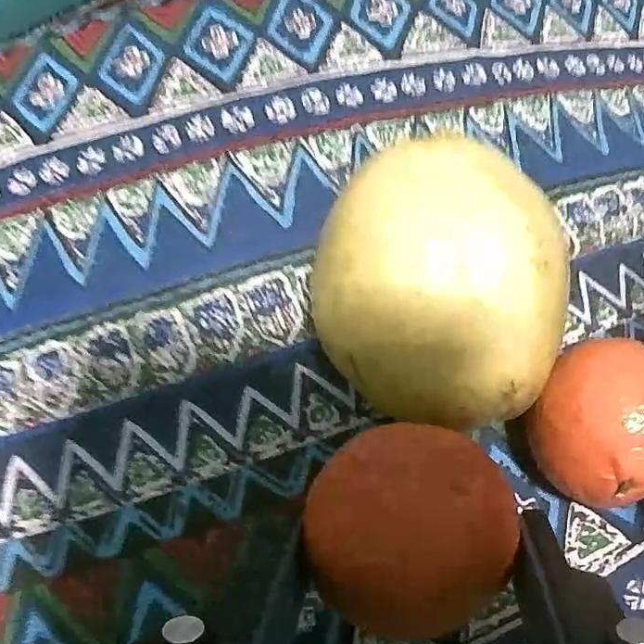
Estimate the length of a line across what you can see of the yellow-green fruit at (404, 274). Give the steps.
Actual size ~ 6.3 cm
Endpoints: (315, 261), (566, 298)
Apparent size = sqrt((566 - 315)**2 + (298 - 261)**2) = 254 px
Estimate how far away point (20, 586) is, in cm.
12.0
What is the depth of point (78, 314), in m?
0.156
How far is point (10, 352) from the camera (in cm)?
14.4
